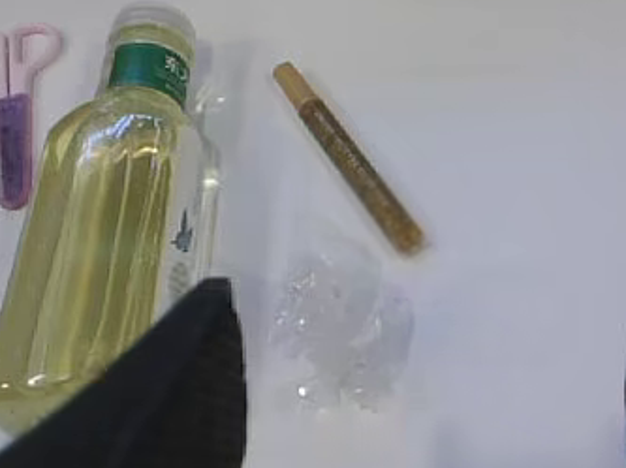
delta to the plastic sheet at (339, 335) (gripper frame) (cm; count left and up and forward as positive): 3.5, -16.9, 20.8
